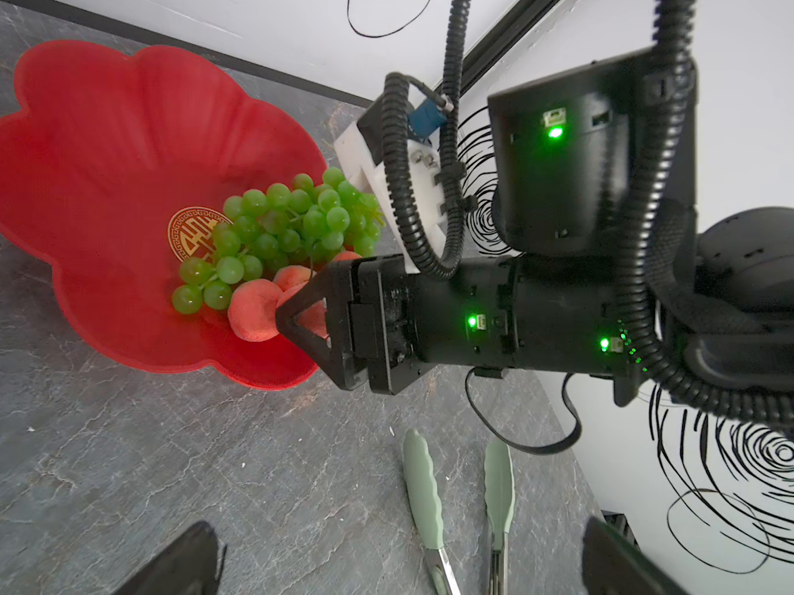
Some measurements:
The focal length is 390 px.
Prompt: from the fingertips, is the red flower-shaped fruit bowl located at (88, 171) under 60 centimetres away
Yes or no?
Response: Yes.

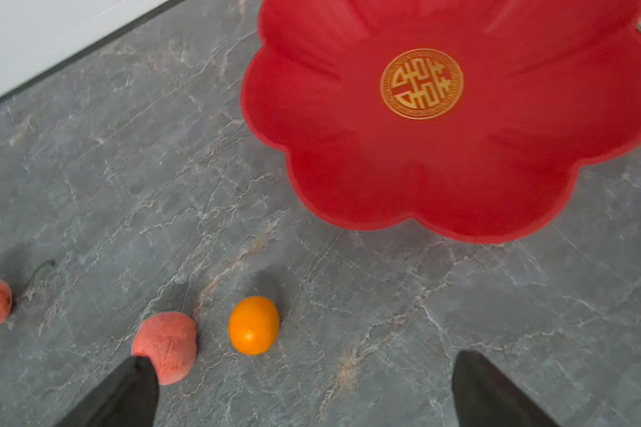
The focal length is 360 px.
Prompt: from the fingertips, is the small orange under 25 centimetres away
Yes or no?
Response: Yes.

